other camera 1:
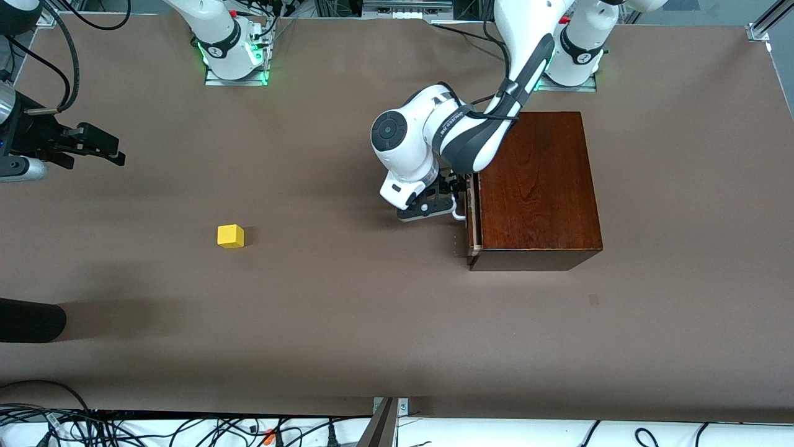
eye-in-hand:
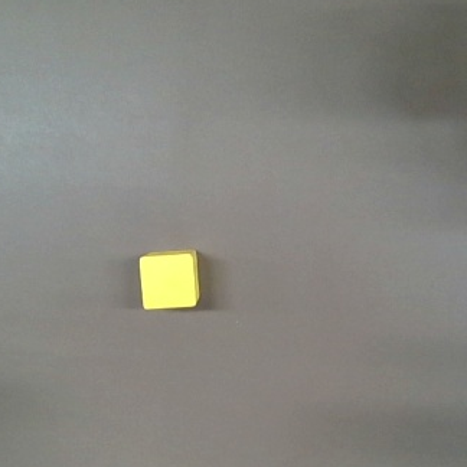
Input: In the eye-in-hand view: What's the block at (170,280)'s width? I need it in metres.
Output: 0.056
